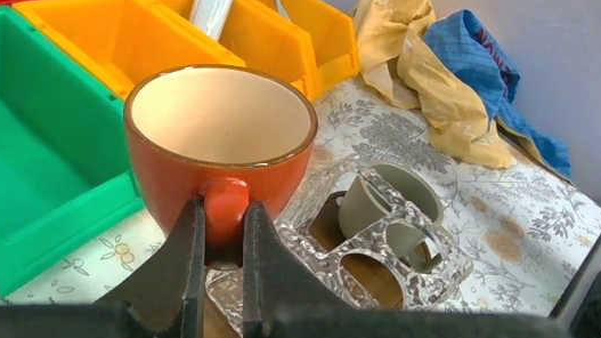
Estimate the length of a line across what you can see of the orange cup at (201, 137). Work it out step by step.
Physical size ≈ 6.4 cm
Endpoints: (136, 87), (286, 203)
Apparent size = √((286 - 136)² + (203 - 87)²) = 190 px
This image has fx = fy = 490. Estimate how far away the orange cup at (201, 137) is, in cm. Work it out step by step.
Depth = focal length × physical size / apparent size = 490 × 6.4 / 190 = 16.5 cm
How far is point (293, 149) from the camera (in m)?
0.15
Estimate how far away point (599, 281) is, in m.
0.48
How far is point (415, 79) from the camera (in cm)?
62.1
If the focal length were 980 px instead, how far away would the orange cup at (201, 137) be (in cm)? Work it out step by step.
Depth = focal length × physical size / apparent size = 980 × 6.4 / 190 = 33.0 cm
